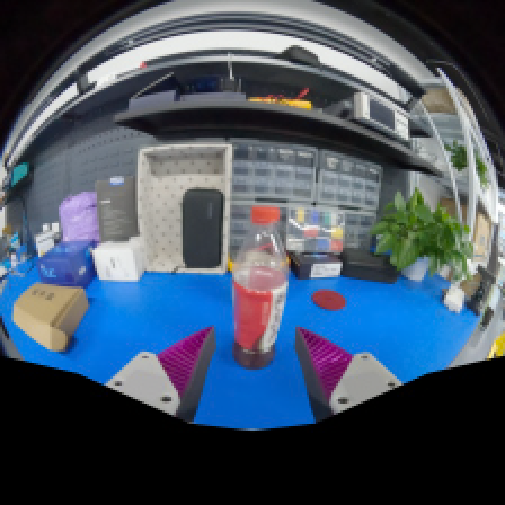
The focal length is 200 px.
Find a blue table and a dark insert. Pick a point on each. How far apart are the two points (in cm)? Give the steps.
Blue table: pixel (136, 339), depth ≈ 28.1 cm
Dark insert: pixel (185, 208), depth ≈ 47.2 cm
Gap across the image ≈ 27.0 cm
Depth gap = 47.2 − 28.1 = 19.1 cm
Straight-line distance = √(gap across the image² + depth gap²) = √(27.0² + 19.1²) = 33.1 cm
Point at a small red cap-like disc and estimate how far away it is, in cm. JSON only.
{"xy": [330, 298], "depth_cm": 45.1}
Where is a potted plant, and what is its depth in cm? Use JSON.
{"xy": [420, 233], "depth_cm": 39.6}
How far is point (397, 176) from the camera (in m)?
0.739
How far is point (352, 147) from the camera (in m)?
0.647
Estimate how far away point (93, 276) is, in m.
0.444
